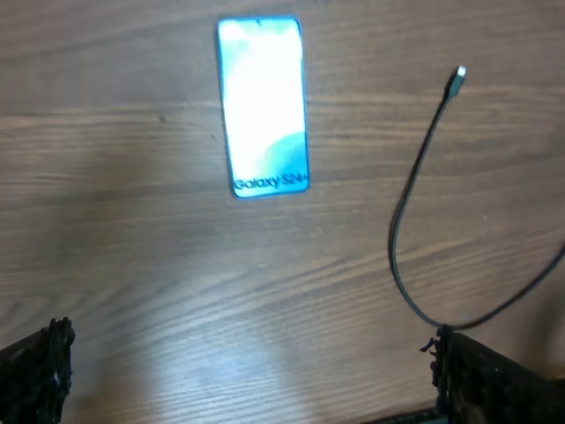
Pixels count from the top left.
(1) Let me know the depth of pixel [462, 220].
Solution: Approximately 0.435 metres.
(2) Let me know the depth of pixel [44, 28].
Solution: Approximately 0.295 metres.
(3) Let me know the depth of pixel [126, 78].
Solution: Approximately 0.318 metres.
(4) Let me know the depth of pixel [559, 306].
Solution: Approximately 0.496 metres.
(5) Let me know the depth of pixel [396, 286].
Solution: Approximately 0.428 metres.
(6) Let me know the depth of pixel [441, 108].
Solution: Approximately 0.400 metres.
